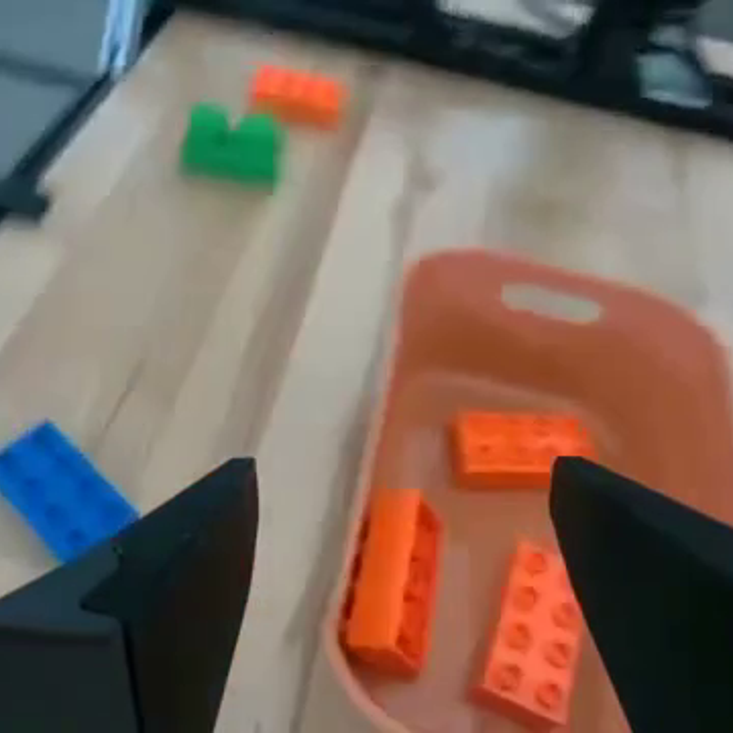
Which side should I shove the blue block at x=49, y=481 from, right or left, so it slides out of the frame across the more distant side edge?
left
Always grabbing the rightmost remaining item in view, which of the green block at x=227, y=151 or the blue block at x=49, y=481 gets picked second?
the blue block
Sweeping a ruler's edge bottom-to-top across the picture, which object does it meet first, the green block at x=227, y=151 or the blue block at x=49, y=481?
the blue block
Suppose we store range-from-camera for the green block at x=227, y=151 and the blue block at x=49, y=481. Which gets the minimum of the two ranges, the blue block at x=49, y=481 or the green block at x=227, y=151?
the blue block
